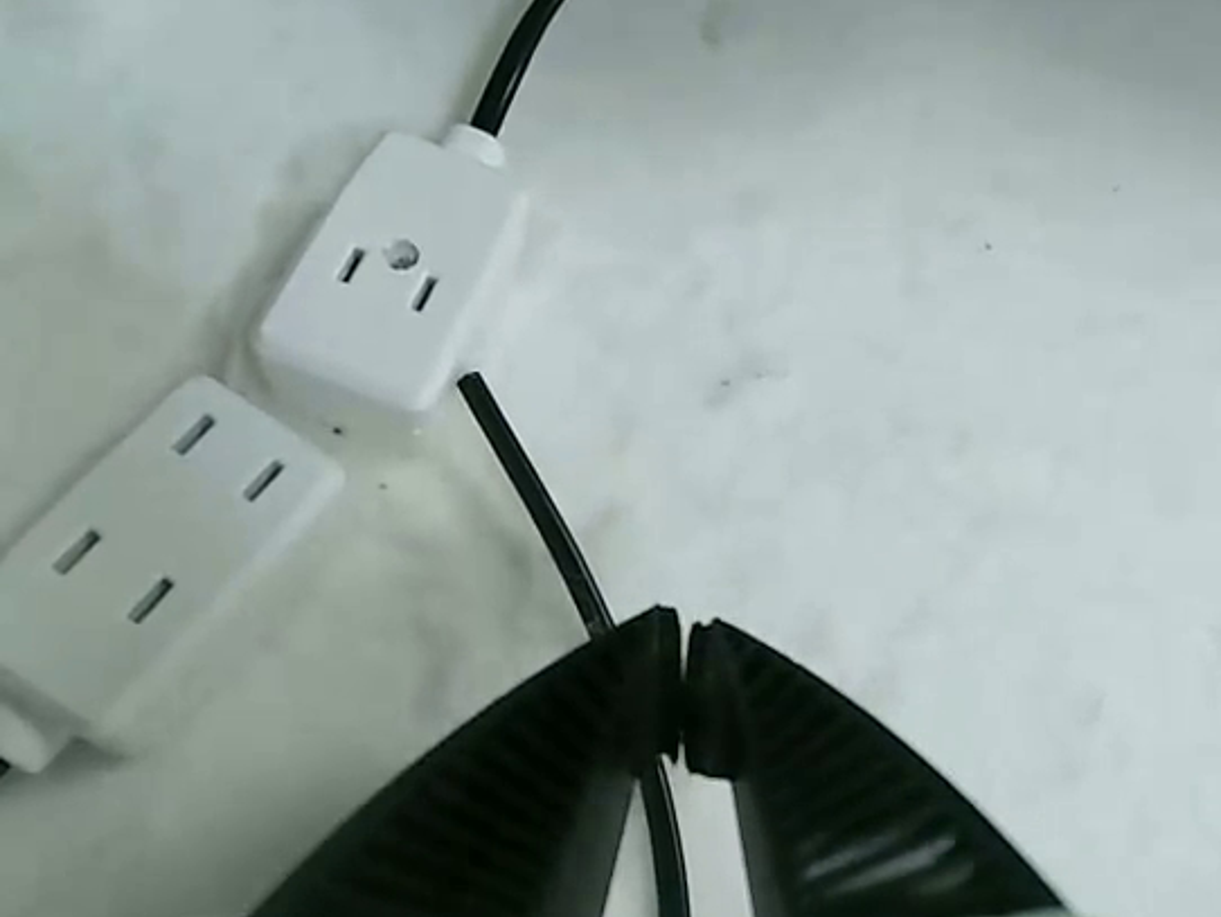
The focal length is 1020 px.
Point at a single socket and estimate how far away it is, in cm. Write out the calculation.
Location: (393, 282)
Endpoints: (327, 216), (482, 312)
Size in the image = sqrt((482 - 327)**2 + (312 - 216)**2) = 182 px
Physical size ~ 3.1 cm
Distance from the camera = focal length * physical size / size in the image = 1020 * 3.1 / 182 = 17.4 cm
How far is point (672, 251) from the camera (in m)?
0.207
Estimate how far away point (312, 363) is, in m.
0.164
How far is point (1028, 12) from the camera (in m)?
0.254
